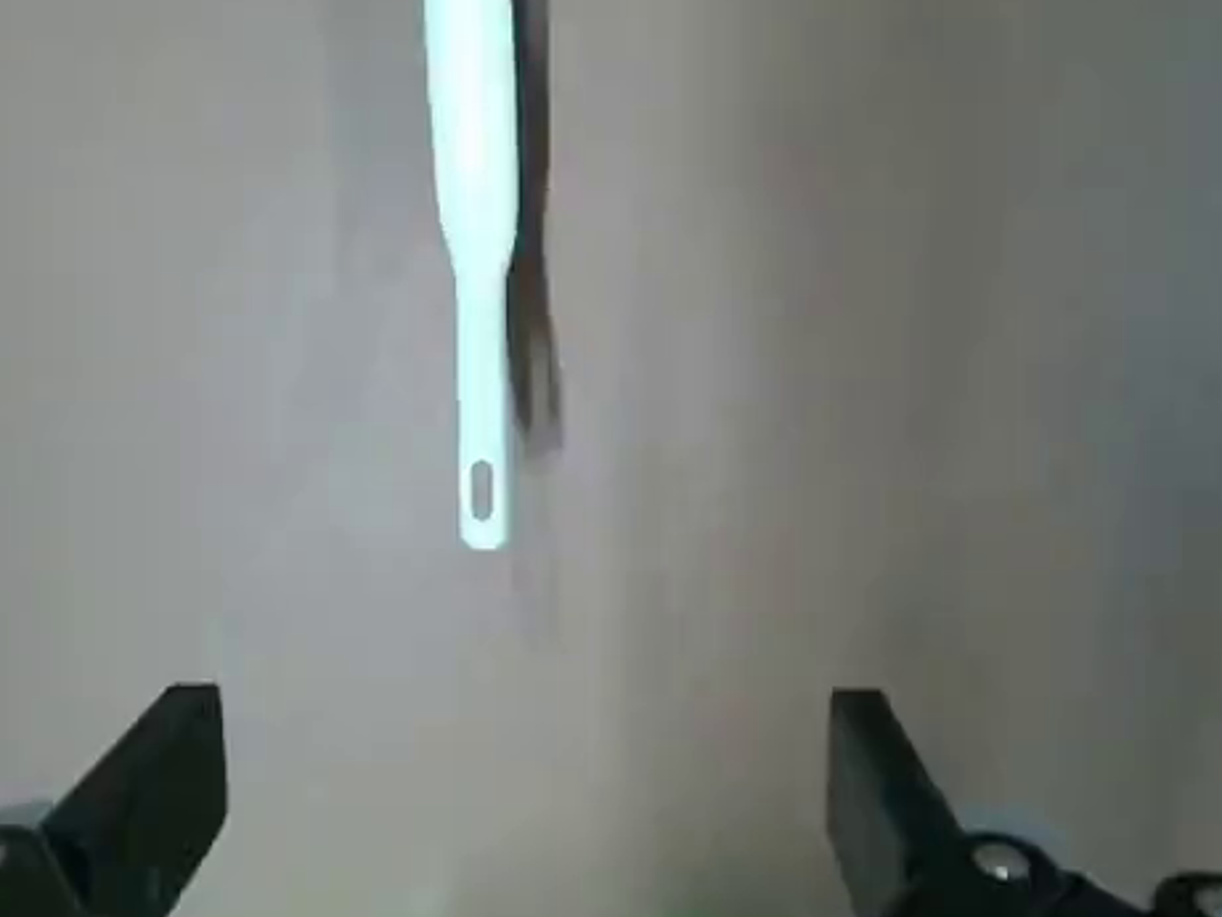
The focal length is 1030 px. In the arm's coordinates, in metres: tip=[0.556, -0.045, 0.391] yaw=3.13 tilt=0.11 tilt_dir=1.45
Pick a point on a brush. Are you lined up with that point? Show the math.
Brush: at (467, 229)
Going straight down, the gripper lands at: (592, 296)
Gap right in the picture ≈ -0.056 m
Gap up in the picture ≈ 0.038 m
Picture right, in the arm's axes = (cos(yaw), sin(yaw)) = (cos(3.13), sin(3.13)) = (-1.000, 0.012)
Picture up, in the arm's axes = (-sin(yaw), cos(yaw)) = (-0.012, -1.000)
Move = gap right × picture right + gap up × picture up = -0.056 × (-1.000, 0.012) + 0.038 × (-0.012, -1.000) = (0.056, -0.039) m
Target = tip + move = (0.556, -0.045) + (0.056, -0.039) = (0.612, -0.084) m
Distance to move = √(0.056² + (-0.039)²) = 0.068 m
Lined up (within 0.02 m)? 0.068 ≥ 0.02, so no
